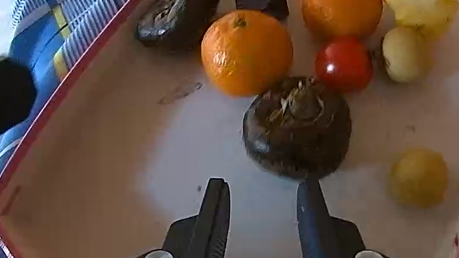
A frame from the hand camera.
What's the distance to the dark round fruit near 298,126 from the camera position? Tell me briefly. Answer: Around 141 mm.
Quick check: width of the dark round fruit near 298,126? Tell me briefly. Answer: Roughly 43 mm.
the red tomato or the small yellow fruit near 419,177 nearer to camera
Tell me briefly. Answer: Going with the small yellow fruit.
